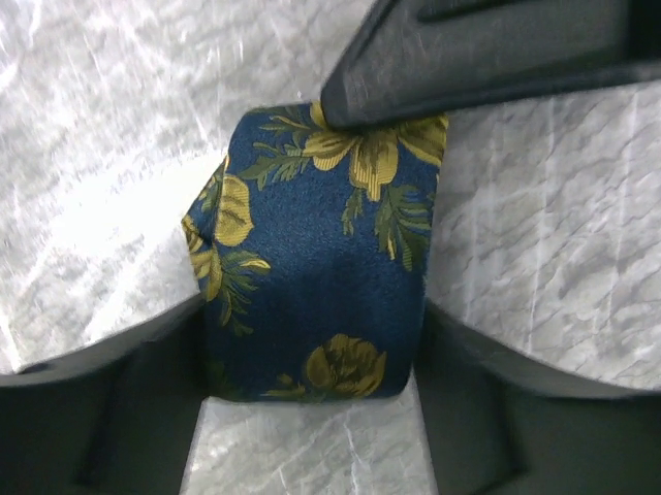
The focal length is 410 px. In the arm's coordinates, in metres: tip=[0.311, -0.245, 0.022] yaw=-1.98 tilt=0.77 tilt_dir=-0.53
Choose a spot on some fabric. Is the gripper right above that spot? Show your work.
Fabric: at (308, 226)
Going straight down, the gripper lands at: (313, 298)
Offset right in the picture ≈ -0.004 m
Offset up in the picture ≈ 0.029 m
Picture right, in the arm's axes = (cos(yaw), sin(yaw)) = (cos(-1.98), sin(-1.98)) = (-0.398, -0.917)
Picture up, in the arm's axes = (-sin(yaw), cos(yaw)) = (0.917, -0.398)
Move = offset right · picture right + offset up · picture up = -0.004 · (-0.398, -0.917) + 0.029 · (0.917, -0.398) = (0.028, -0.008) m
Target = tip + move = (0.311, -0.245) + (0.028, -0.008) = (0.339, -0.253) m
Distance to move = √(0.028² + (-0.008)²) = 0.029 m
Lined up (within 0.02 m)? 0.029 ≥ 0.02, so no
